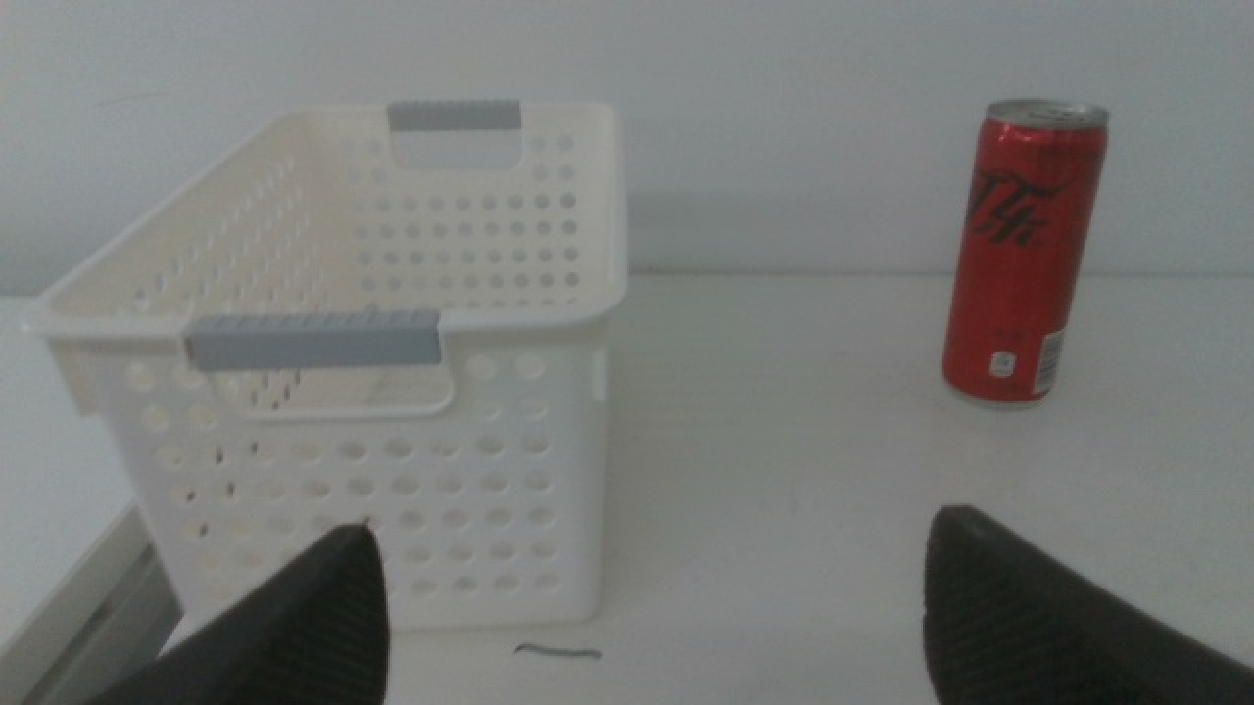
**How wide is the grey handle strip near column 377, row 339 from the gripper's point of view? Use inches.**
0.6 inches

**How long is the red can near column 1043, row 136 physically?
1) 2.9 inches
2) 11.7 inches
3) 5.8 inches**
3

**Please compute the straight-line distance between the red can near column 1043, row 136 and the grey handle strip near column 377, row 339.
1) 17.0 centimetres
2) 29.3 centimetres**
2

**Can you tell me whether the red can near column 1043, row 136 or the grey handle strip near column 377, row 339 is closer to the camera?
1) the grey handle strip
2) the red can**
1

